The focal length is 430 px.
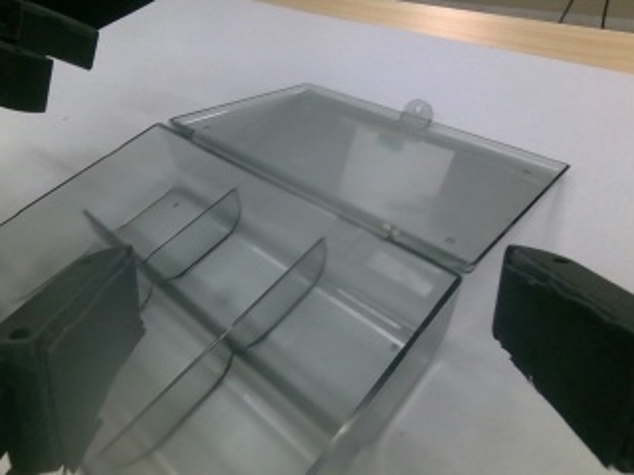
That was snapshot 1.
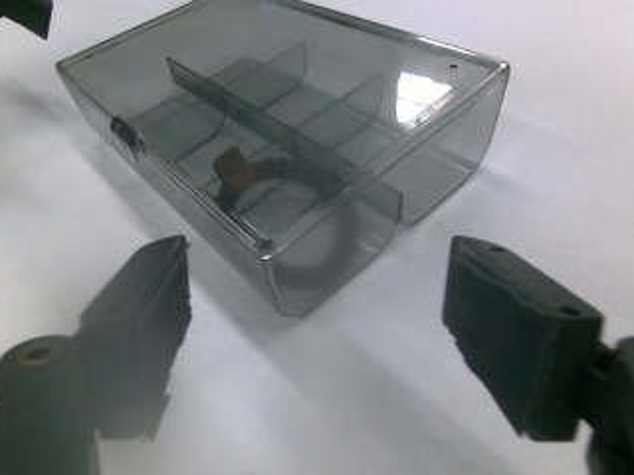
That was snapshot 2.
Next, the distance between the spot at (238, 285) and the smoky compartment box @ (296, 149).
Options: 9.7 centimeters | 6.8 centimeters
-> 6.8 centimeters
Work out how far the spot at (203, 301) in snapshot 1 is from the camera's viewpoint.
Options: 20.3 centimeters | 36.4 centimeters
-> 20.3 centimeters
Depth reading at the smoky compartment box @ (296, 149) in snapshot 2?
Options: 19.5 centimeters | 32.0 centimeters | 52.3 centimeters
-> 19.5 centimeters
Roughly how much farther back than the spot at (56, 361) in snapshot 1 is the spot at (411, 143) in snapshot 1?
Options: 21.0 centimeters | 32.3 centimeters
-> 21.0 centimeters
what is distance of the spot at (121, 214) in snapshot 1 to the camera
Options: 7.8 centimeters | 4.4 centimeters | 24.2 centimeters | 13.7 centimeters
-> 24.2 centimeters
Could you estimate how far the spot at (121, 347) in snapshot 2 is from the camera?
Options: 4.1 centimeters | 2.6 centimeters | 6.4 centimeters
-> 6.4 centimeters
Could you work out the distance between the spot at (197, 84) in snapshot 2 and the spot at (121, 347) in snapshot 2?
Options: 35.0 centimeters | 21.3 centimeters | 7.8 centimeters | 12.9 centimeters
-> 21.3 centimeters
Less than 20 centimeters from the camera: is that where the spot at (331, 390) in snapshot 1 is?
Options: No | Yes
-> Yes
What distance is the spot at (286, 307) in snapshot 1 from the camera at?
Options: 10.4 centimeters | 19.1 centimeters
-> 19.1 centimeters
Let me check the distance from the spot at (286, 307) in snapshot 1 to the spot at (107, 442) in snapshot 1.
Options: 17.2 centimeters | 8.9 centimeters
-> 8.9 centimeters
